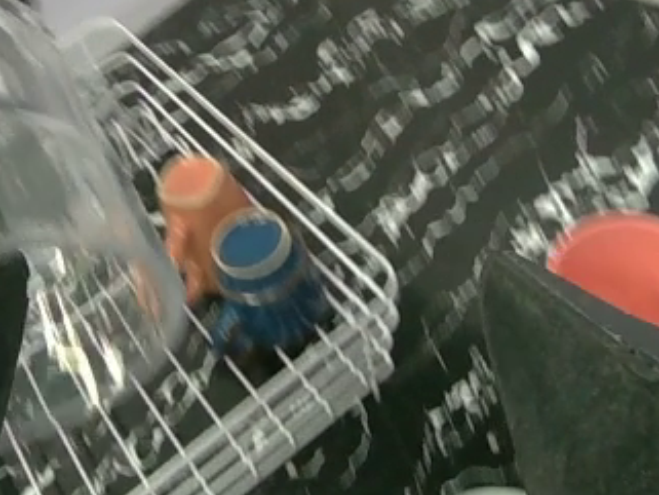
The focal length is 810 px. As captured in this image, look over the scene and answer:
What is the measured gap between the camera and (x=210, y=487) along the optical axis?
0.529 metres

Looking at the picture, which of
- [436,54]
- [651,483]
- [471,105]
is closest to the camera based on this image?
[651,483]

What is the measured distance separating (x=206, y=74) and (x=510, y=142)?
1.015 ft

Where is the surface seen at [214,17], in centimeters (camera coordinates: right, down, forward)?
(-12.4, -24.7, 83.7)

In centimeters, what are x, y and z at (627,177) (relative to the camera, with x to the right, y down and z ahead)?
(21.6, -5.2, 60.3)

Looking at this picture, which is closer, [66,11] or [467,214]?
[467,214]

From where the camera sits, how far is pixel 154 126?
0.747 meters

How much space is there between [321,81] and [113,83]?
22.4 centimetres

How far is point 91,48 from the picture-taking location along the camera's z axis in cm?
85.4

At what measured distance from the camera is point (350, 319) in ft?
1.884

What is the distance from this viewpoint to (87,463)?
559 mm

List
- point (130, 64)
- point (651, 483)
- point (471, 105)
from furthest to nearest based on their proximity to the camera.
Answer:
point (130, 64) → point (471, 105) → point (651, 483)

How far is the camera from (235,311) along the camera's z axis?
518mm

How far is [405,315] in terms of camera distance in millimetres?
575

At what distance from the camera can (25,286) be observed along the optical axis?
0.481 ft

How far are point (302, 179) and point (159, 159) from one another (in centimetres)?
14.5

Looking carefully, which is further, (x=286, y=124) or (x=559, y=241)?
(x=286, y=124)

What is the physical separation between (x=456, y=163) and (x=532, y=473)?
1.746ft

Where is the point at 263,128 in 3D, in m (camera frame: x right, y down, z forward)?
(-0.060, -0.108, 0.718)

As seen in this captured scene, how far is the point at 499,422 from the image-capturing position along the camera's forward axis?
1.697 ft

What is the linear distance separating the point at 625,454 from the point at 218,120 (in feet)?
2.192

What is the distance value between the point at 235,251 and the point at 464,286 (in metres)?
0.172

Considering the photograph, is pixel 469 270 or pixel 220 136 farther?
pixel 220 136
